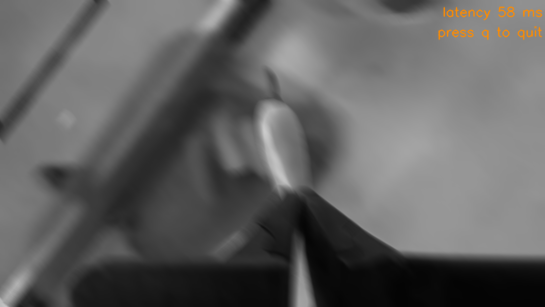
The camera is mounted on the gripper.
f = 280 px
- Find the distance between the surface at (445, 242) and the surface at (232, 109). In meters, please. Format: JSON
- {"answer_m": 0.204}
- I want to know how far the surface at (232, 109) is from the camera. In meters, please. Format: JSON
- {"answer_m": 0.252}
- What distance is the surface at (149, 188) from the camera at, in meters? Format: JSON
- {"answer_m": 0.254}
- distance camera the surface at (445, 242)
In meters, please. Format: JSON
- {"answer_m": 0.206}
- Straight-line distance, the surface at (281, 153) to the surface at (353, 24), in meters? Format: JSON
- {"answer_m": 0.195}
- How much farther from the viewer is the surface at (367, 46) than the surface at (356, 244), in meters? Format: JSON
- {"answer_m": 0.176}
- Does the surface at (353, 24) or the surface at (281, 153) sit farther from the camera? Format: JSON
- {"answer": "surface at (353, 24)"}
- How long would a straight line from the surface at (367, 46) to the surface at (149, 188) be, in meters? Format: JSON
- {"answer_m": 0.234}
